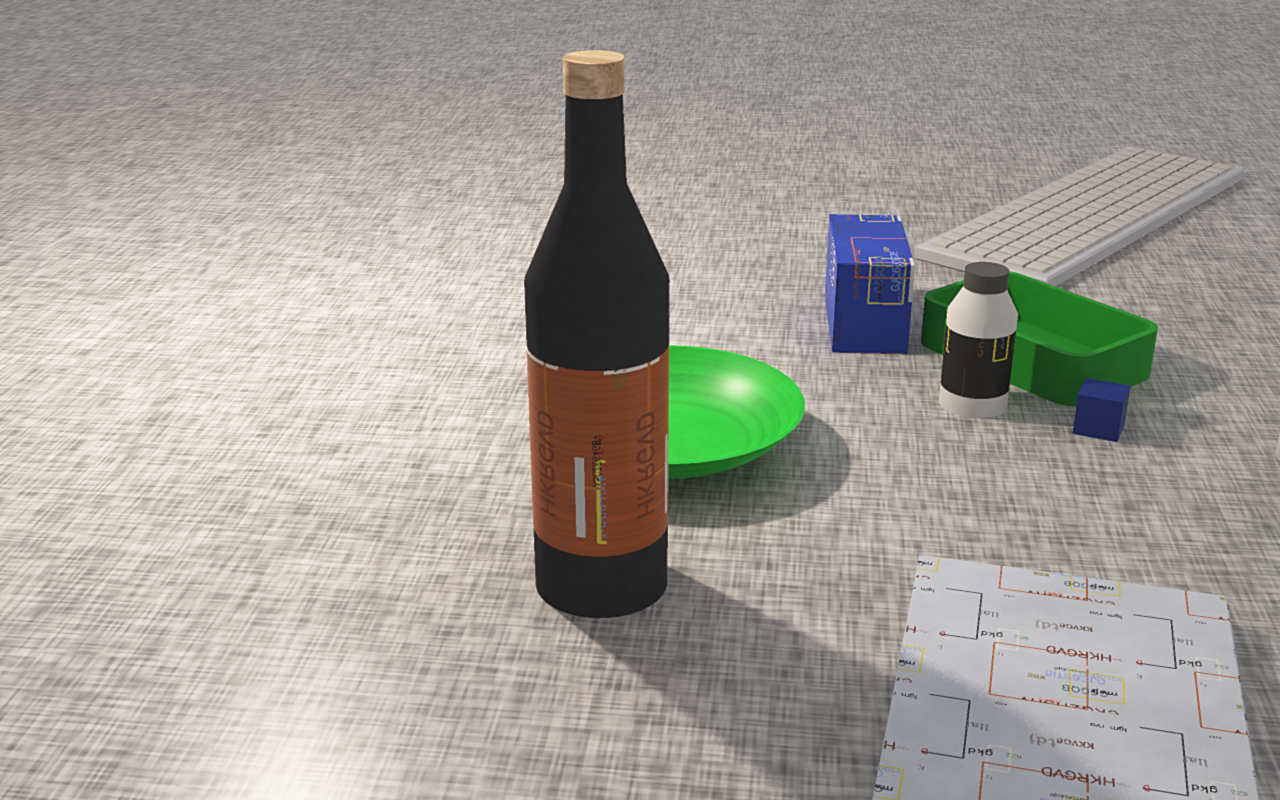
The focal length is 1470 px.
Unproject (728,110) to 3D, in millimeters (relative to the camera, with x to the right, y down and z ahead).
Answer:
(109, -357, 1814)

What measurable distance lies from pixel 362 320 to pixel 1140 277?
673 mm

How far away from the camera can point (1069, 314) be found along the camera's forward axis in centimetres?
115.1

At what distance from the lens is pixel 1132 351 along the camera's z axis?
1.069m

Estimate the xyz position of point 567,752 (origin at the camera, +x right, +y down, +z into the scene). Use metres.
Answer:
(-0.035, 0.170, 0.709)

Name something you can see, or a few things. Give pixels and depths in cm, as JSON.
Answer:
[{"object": "cube", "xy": [1101, 409], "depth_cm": 99.9}, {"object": "bottle", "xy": [979, 344], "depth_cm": 101.4}]

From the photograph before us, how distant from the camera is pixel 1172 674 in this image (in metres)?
0.737

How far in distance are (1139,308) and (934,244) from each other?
191 millimetres

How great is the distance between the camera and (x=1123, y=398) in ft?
3.269

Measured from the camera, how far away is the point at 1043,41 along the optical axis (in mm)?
2176

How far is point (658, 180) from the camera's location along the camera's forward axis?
5.090 feet

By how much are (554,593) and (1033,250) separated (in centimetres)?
67.1

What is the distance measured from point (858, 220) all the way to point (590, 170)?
517mm

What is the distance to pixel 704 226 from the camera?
141.6 cm

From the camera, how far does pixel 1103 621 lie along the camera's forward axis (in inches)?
30.68

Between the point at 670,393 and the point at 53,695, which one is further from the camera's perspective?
the point at 670,393

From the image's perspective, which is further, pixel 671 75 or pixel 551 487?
pixel 671 75

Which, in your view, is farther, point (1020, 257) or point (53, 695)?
point (1020, 257)
